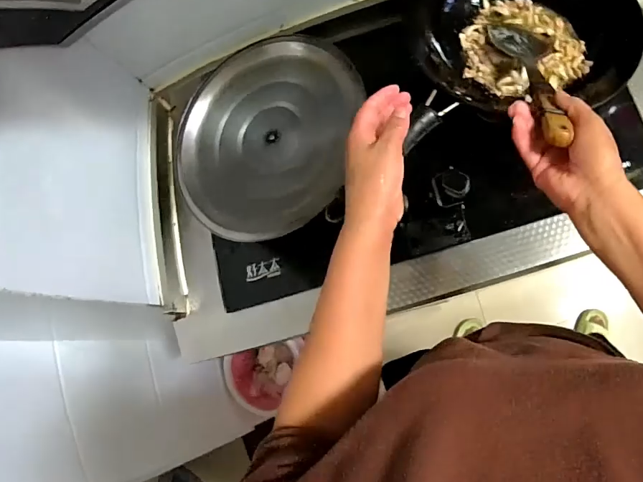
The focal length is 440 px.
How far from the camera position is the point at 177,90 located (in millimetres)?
841

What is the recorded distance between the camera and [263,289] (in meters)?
0.719

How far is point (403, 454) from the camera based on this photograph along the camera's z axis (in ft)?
0.795

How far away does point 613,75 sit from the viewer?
471 millimetres

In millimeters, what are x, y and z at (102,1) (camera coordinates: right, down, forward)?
(-329, -311, 489)

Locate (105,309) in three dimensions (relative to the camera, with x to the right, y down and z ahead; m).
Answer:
(-0.608, 0.174, 1.103)

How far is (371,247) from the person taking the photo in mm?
385

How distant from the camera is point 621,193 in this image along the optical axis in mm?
277

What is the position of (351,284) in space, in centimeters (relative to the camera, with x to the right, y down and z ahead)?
(2.6, 3.8, 38.5)

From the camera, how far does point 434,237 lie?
0.627 meters

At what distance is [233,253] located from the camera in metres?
0.719

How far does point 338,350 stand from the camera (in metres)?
0.384

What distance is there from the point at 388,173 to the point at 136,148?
0.571m
